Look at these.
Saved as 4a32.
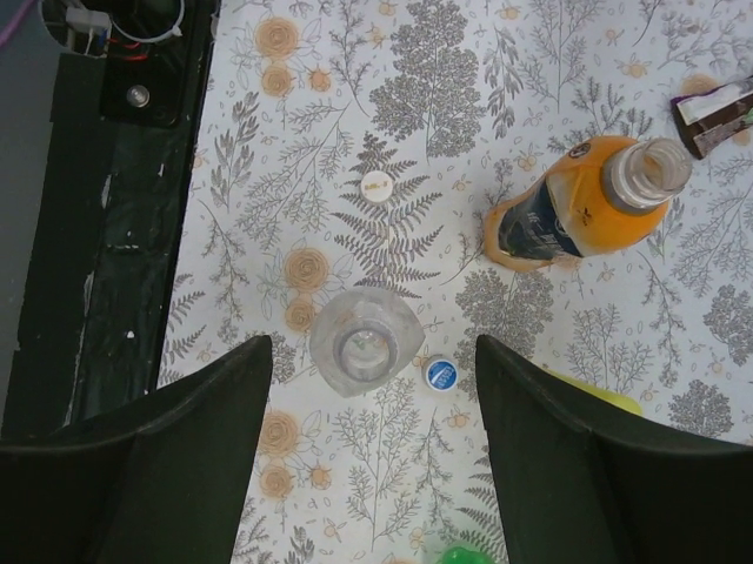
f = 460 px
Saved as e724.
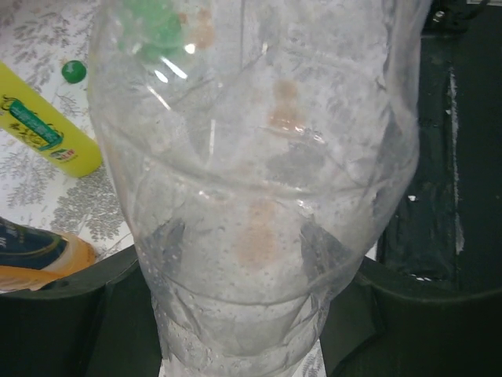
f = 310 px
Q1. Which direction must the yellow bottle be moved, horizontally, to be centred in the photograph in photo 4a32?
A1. left

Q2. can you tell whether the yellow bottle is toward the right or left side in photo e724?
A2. left

